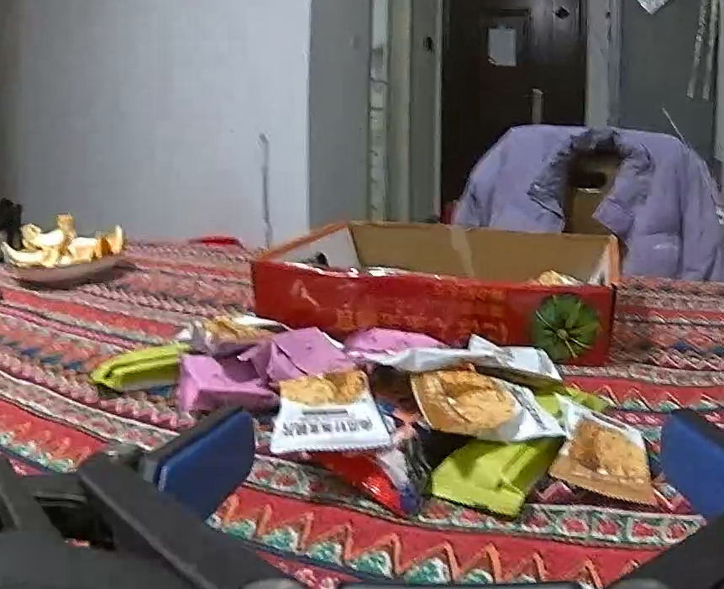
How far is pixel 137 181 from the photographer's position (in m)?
3.476

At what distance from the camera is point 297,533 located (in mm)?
302

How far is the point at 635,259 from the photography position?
1.226m

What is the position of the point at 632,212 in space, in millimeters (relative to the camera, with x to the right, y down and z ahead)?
(569, -172, 1231)

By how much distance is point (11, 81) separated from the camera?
3729 mm

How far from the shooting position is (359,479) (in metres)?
0.326

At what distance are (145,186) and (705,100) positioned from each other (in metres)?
3.070

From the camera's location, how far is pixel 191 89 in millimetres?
3175

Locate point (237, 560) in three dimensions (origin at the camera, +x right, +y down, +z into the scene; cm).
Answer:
(-1.5, 3.0, 6.7)

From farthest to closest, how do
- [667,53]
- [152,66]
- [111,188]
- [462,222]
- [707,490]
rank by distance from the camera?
[111,188] > [152,66] > [667,53] > [462,222] > [707,490]

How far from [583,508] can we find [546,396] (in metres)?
0.099

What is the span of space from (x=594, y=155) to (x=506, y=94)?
364.1cm

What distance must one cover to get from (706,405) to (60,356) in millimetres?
543

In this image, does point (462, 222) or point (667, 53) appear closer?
point (462, 222)

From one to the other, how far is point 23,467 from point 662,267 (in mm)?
1211

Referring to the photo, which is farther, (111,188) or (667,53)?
(111,188)

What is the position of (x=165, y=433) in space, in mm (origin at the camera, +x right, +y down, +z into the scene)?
(-135, 94, 406)

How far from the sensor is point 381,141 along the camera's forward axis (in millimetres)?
4142

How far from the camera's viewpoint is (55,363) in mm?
517

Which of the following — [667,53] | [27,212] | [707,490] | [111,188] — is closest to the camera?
[707,490]

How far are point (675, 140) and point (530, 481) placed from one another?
3.778 feet

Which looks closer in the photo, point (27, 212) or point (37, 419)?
point (37, 419)

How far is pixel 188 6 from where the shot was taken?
10.018 ft
